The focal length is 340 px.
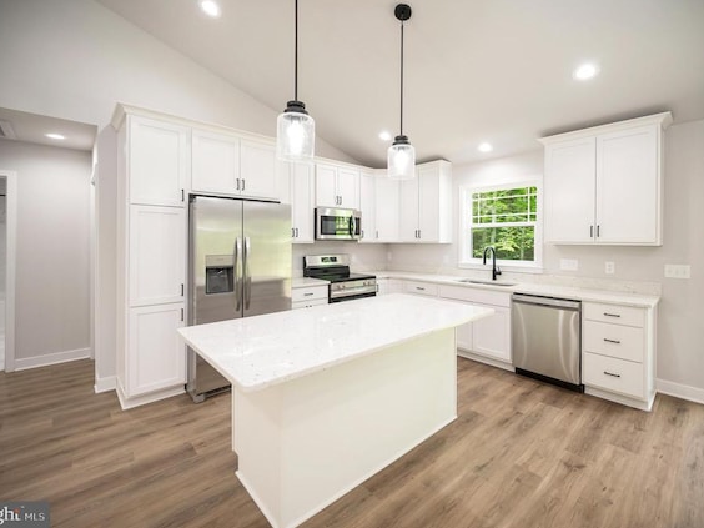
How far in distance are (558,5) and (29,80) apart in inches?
167

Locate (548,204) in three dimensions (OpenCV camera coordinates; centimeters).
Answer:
(206, -63, 345)

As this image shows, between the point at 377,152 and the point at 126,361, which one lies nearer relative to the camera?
the point at 126,361

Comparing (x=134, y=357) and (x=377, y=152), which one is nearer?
(x=134, y=357)

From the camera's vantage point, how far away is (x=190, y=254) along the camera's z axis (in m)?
3.13

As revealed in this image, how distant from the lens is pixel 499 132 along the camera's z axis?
3.68 meters

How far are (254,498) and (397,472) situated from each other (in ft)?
2.75

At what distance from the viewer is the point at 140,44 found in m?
3.45

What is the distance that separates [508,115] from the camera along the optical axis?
3363 mm

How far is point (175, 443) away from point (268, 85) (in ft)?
11.9

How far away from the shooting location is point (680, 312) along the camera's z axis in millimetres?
2954

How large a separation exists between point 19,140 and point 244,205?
9.04ft

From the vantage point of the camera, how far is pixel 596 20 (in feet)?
7.27

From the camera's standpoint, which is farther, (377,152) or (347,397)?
(377,152)

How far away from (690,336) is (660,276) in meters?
0.57

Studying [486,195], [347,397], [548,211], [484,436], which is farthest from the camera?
[486,195]

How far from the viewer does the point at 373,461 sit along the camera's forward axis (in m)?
2.03

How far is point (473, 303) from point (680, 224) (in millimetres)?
1990

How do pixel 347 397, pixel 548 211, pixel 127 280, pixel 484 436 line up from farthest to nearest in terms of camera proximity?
pixel 548 211 > pixel 127 280 > pixel 484 436 > pixel 347 397

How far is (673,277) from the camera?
2.97 metres

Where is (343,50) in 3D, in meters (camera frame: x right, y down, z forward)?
(-0.07, -1.99, 3.13)

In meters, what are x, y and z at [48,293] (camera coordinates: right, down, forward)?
(-3.53, 0.35, 4.04)

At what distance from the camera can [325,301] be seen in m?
4.08
